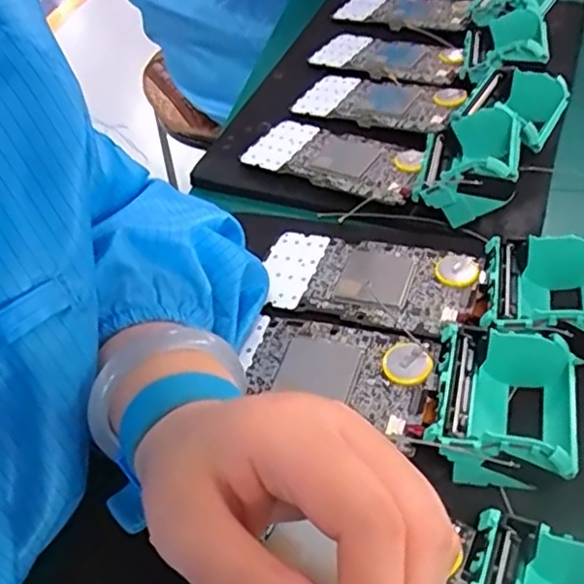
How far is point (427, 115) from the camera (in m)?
0.437
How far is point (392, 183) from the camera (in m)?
0.391
